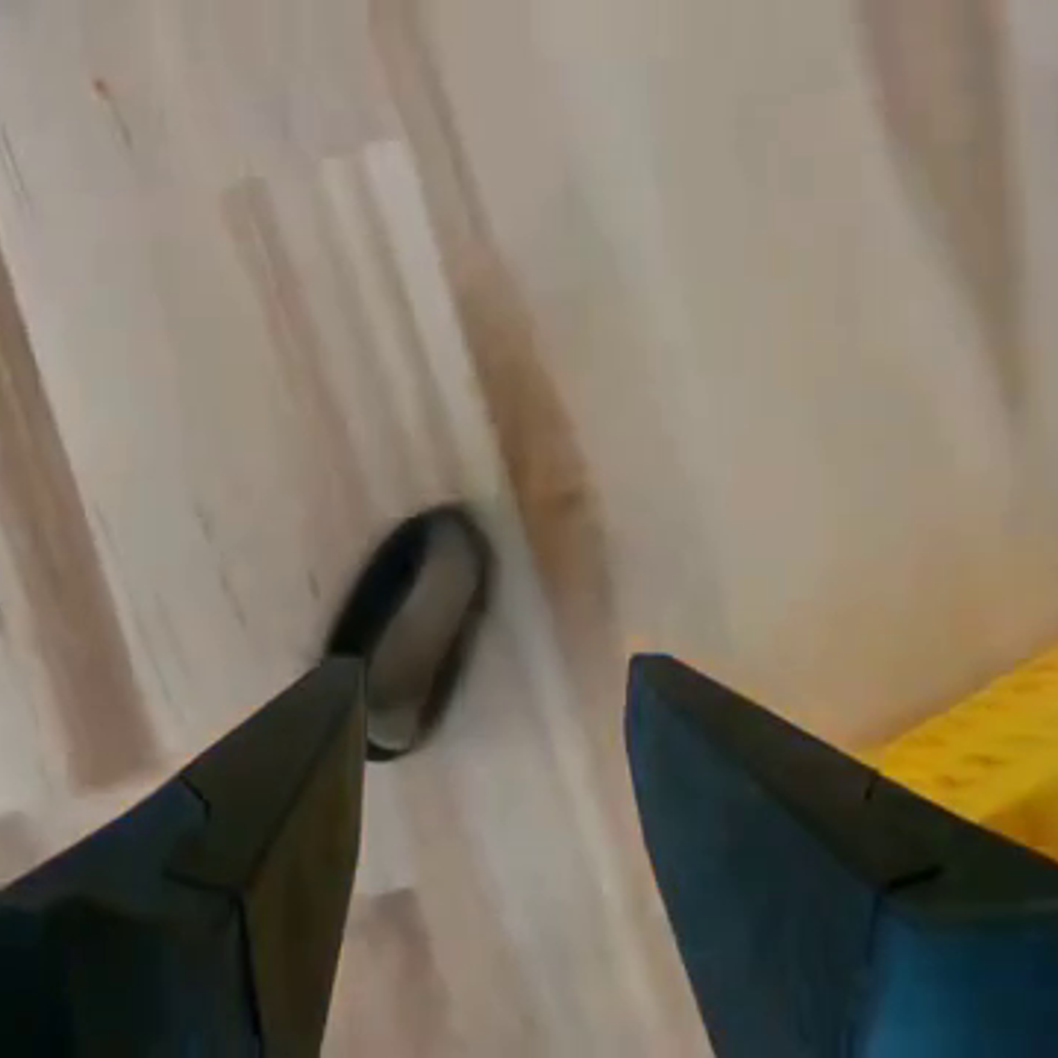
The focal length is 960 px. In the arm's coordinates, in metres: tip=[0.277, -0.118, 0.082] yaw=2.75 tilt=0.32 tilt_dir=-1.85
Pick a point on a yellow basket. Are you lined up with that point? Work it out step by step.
Yellow basket: pixel (1056, 747)
Where the gripper would land: (487, 614)
Error right in the picture ≈ 0.088 m
Error up in the picture ≈ -0.016 m
Picture right, in the arm's axes = (cos(yaw), sin(yaw)) = (cos(2.75), sin(2.75)) = (-0.924, 0.382)
Picture up, in the arm's axes = (-sin(yaw), cos(yaw)) = (-0.382, -0.924)
Move = error right · picture right + error up · picture up = 0.088 · (-0.924, 0.382) + (-0.016) · (-0.382, -0.924) = (-0.075, 0.048) m
Target = tip + move = (0.277, -0.118) + (-0.075, 0.048) = (0.202, -0.070) m
Length of the move = √((-0.075)² + 0.048²) = 0.089 m
Lined up (within 0.02 m)? 0.089 ≥ 0.02, so no
